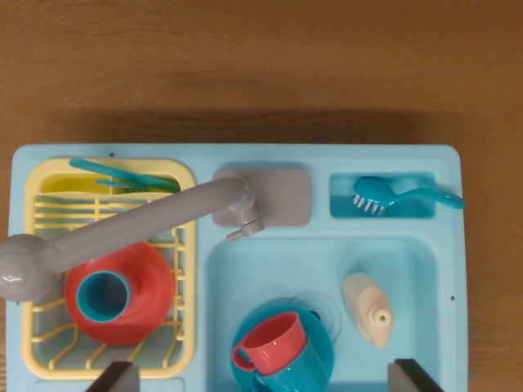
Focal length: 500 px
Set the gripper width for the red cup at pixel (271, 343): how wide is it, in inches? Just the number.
2.2
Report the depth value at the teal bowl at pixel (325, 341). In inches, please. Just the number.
18.5
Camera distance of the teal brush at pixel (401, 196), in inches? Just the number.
17.3
